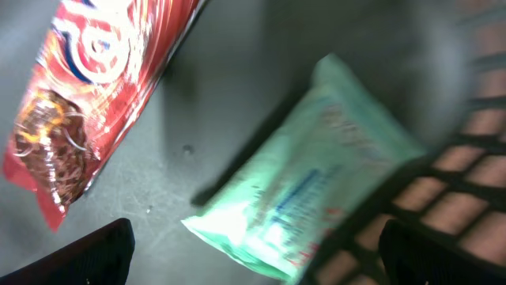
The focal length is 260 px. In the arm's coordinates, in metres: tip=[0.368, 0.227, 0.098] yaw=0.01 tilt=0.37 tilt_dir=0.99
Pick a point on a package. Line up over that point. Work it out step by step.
Package: at (340, 145)
Spot straight below the gripper: (233, 191)
Gap right in the picture ≈ 0.058 m
Gap up in the picture ≈ 0.025 m
Picture right, in the arm's axes = (cos(yaw), sin(yaw)) = (cos(0.01), sin(0.01)) = (1.000, 0.010)
Picture up, in the arm's axes = (-sin(yaw), cos(yaw)) = (-0.010, 1.000)
Move = gap right × picture right + gap up × picture up = 0.058 × (1.000, 0.010) + 0.025 × (-0.010, 1.000) = (0.058, 0.026) m
New position = tip + move = (0.368, 0.227) + (0.058, 0.026) = (0.426, 0.253) m
Distance to move = √(0.058² + 0.026²) = 0.064 m
Lined up already (within 0.02 m)? 0.064 ≥ 0.02, so no
